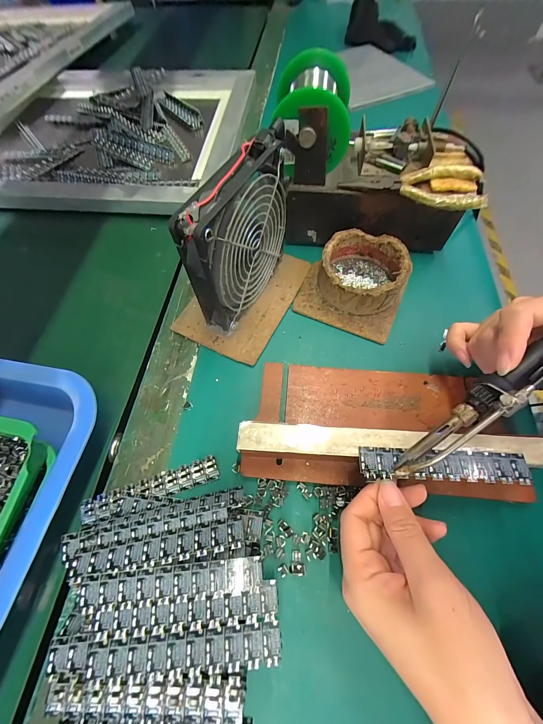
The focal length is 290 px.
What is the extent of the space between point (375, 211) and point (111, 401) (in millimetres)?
325

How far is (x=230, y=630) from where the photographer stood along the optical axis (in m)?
0.169

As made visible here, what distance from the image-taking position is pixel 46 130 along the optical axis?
1.572 feet

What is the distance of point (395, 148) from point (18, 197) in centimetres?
46.6

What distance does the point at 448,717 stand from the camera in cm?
12.0

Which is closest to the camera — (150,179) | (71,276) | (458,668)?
(458,668)

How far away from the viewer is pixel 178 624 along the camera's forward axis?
0.171 meters

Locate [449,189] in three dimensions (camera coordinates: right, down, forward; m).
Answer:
(0.170, -0.165, 0.275)

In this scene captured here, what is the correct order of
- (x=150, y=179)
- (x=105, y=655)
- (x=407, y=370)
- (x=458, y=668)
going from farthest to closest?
1. (x=150, y=179)
2. (x=407, y=370)
3. (x=105, y=655)
4. (x=458, y=668)

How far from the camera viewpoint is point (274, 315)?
0.299 metres

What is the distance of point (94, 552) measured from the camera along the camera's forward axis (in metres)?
0.187

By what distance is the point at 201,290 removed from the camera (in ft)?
0.782

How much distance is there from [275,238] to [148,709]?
346 millimetres

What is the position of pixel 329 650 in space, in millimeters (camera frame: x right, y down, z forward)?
(37, 186, 185)

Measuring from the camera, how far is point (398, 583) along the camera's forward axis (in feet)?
0.506

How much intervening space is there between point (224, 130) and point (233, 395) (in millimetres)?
389

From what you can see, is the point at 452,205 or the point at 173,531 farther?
the point at 452,205

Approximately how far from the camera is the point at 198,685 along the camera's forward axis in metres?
0.162

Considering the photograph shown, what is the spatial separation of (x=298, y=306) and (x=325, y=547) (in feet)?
0.702

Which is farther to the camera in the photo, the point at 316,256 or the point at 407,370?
the point at 316,256

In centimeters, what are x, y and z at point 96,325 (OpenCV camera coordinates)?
(-19.0, -4.0, 31.2)

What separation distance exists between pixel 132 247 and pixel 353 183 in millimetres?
273

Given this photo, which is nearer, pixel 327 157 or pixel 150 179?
pixel 327 157
